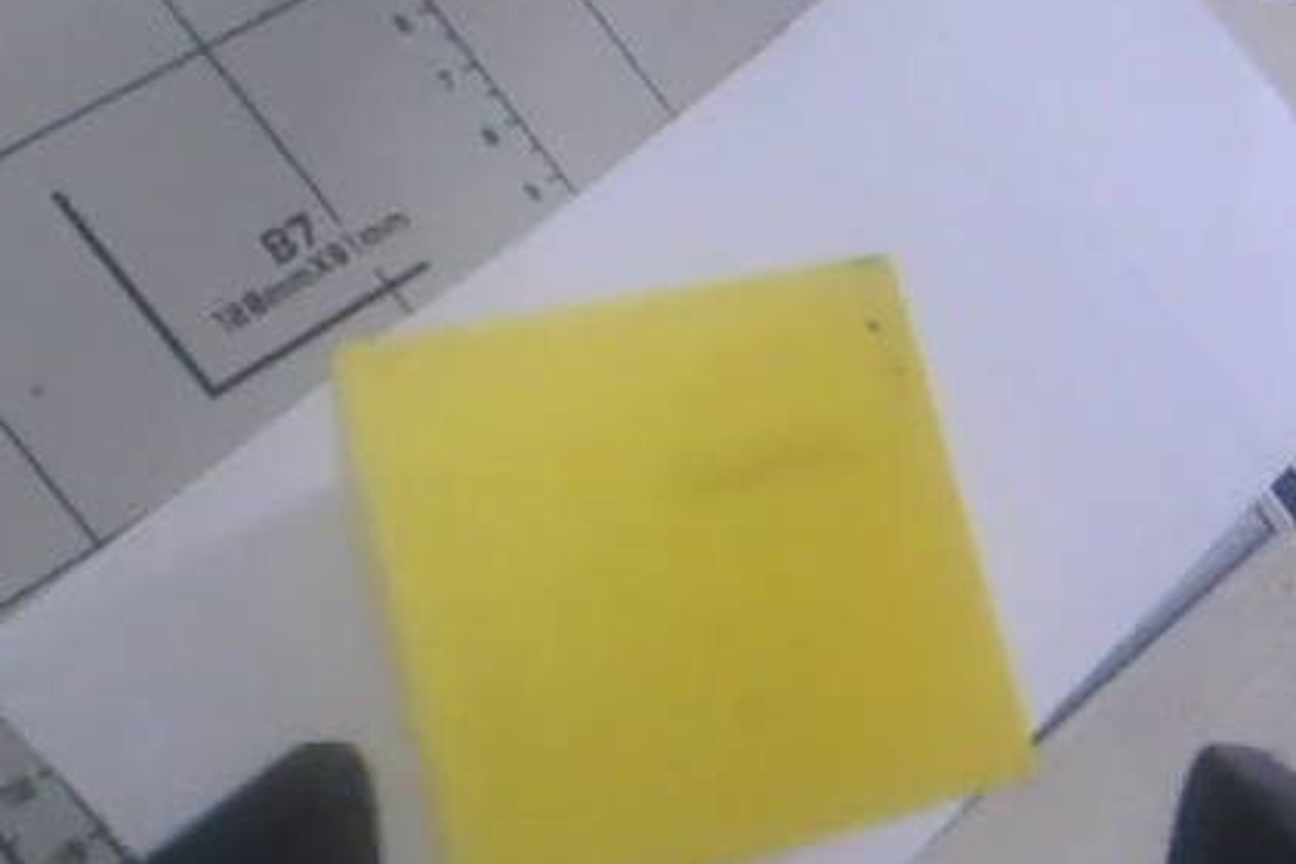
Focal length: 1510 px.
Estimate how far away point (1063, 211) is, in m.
0.25
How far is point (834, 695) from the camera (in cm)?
15.7
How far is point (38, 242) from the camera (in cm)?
20.5
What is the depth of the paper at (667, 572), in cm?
15.9
